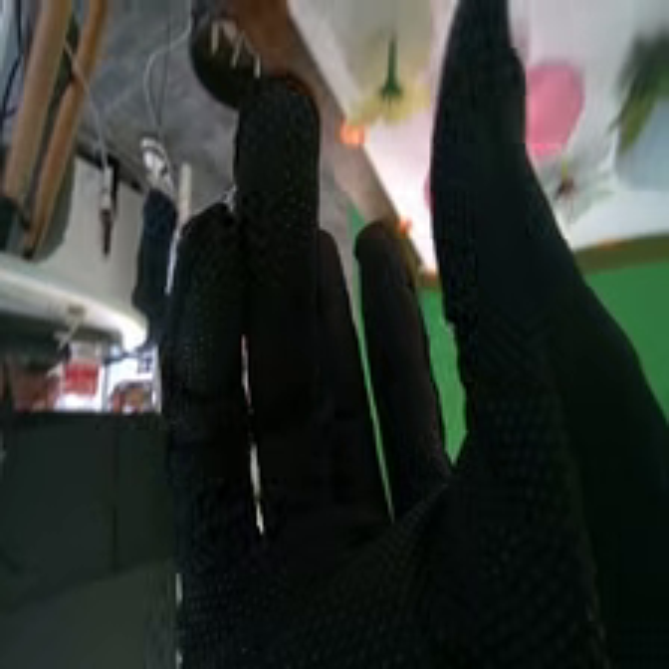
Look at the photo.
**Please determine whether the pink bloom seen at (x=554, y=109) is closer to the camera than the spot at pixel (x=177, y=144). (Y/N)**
Y

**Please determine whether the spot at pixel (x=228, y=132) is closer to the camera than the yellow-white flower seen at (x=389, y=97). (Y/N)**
N

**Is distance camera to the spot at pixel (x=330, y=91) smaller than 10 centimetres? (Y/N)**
N

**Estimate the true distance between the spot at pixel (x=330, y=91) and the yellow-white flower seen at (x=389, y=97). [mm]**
Best guess: 38 millimetres.

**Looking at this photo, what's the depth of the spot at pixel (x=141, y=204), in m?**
Its depth is about 2.042 metres.

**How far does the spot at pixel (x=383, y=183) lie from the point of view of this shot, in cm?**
I'd estimate 24.4 centimetres.

